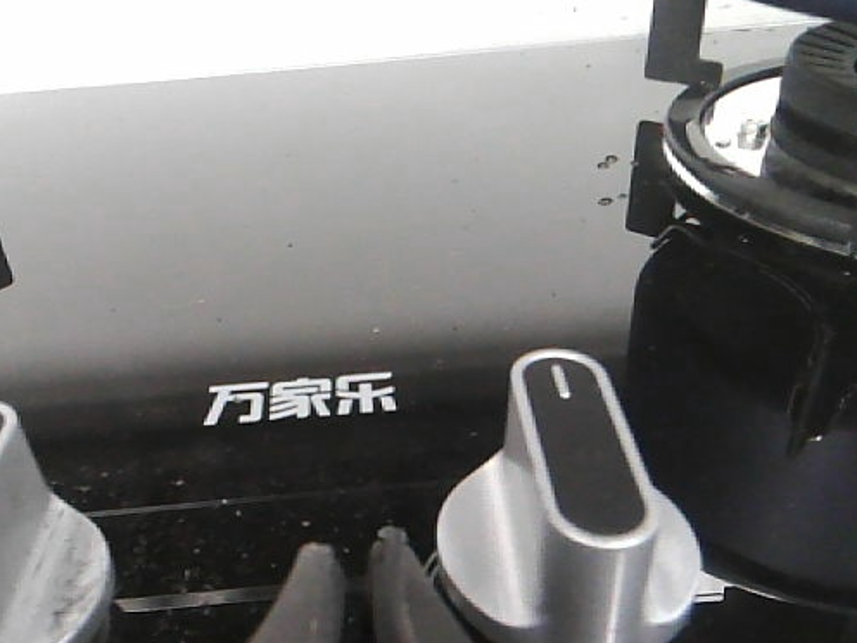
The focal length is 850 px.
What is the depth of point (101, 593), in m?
0.14
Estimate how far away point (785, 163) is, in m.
0.26
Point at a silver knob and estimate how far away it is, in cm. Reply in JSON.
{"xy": [567, 555], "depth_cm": 11.9}
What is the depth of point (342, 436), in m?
0.20
